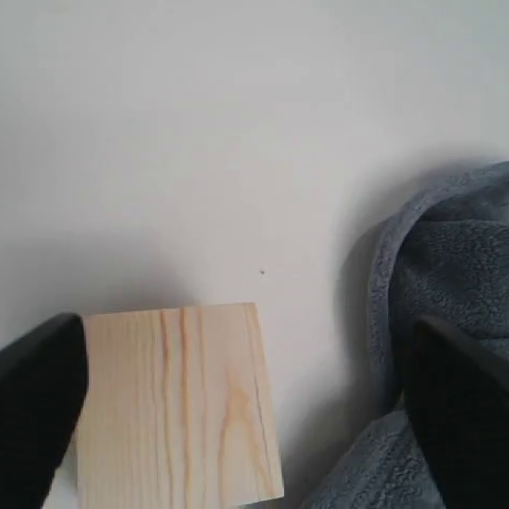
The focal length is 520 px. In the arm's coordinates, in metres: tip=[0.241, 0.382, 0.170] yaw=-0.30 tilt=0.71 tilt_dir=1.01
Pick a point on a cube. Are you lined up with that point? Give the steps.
Cube: at (176, 403)
Where the gripper would land if lowered straight down: (184, 391)
Error right in the picture ~ -0.004 m
Error up in the picture ~ -0.005 m
Picture right, in the arm's axes = (cos(yaw), sin(yaw)) = (cos(-0.30), sin(-0.30)) = (0.955, -0.296)
Picture up, in the arm's axes = (-sin(yaw), cos(yaw)) = (0.296, 0.955)
Move = error right * picture right + error up * picture up = -0.004 * (0.955, -0.296) + (-0.005) * (0.296, 0.955) = (-0.005, -0.004) m
Target = tip + move = (0.241, 0.382) + (-0.005, -0.004) = (0.236, 0.378) m
Distance to move = sqrt((-0.005)**2 + (-0.004)**2) = 0.006 m
Lined up (within 0.02 m)? 0.006 < 0.02, so yes
